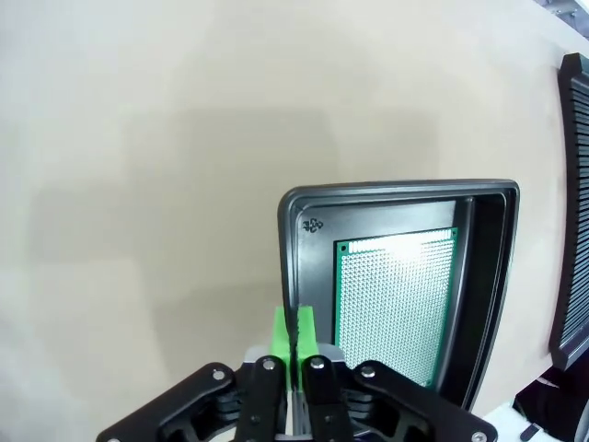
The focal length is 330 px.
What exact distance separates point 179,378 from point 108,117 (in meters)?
0.193

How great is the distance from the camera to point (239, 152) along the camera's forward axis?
21.5 centimetres

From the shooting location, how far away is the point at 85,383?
0.650 ft

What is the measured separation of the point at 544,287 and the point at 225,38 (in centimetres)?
48.0

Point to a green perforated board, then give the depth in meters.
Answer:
(395, 304), 0.167 meters

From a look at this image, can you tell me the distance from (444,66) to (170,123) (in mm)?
240

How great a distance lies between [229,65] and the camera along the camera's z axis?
20.3cm

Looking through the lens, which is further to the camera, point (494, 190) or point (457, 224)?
point (457, 224)

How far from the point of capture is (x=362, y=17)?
227 millimetres

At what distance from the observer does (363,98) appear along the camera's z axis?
9.33 inches

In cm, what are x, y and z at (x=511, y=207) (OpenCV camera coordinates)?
(11.3, -0.9, 14.6)

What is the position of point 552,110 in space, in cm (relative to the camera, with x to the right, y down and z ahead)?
(34.6, -15.3, 32.7)

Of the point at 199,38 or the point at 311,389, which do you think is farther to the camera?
the point at 199,38

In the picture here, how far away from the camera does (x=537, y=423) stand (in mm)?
478

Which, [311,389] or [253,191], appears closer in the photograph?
[311,389]

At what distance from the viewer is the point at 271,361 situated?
108 mm

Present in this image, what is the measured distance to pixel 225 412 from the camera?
0.313 feet

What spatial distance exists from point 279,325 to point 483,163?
270 mm
